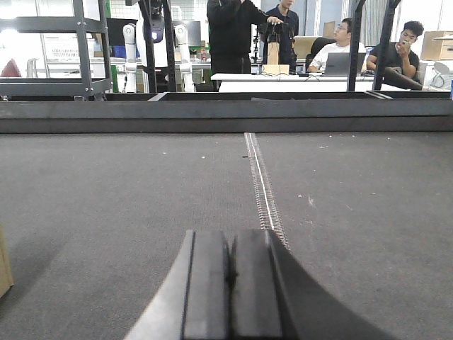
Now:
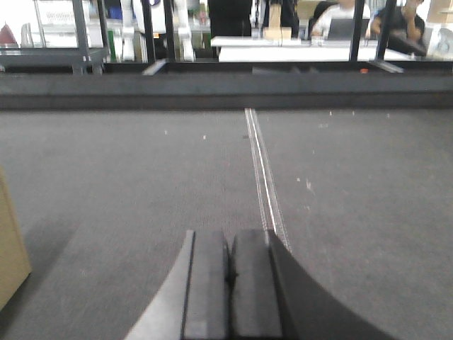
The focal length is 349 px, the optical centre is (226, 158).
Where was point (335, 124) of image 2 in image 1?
[335, 145]
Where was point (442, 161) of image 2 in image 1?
[447, 179]
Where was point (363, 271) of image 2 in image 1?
[373, 285]
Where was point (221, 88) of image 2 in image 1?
[221, 111]
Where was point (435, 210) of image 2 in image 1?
[445, 225]
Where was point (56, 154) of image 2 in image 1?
[51, 172]
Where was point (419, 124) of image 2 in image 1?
[421, 145]
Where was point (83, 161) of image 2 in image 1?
[78, 179]
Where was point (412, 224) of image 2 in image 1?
[421, 238]
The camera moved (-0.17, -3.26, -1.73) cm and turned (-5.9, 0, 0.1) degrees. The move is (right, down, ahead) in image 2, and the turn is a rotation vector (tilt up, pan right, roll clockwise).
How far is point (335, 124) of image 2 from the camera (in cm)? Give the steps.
Same point in image 1: (335, 145)
Lens distortion: small
Without the rotation = (335, 145) rotated by (5.9, 0, -0.1) degrees = (336, 109)
Shift in y = 109 - 124 = -15 px
Pixels from centre = 109 - 158 = -49 px
Depth = (focal length * move down - pixels from centre * move ahead) / shift = (349 * (-3.26) - (-49) * (-1.73)) / (-15) = (-1137.74 - 84.77) / (-15) = -1222.51 / (-15) = 81.5 cm
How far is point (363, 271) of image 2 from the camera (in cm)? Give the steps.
Same point in image 1: (373, 285)
Lens distortion: small
Without the rotation = (373, 285) rotated by (5.9, 0, -0.1) degrees = (369, 245)
Shift in y = 245 - 271 = -26 px
Pixels from centre = 245 - 158 = 87 px
Depth = (focal length * move down - pixels from centre * move ahead) / shift = (349 * (-3.26) - 87 * (-1.73)) / (-26) = (-1137.74 - (-150.51)) / (-26) = -987.23 / (-26) = 38.0 cm
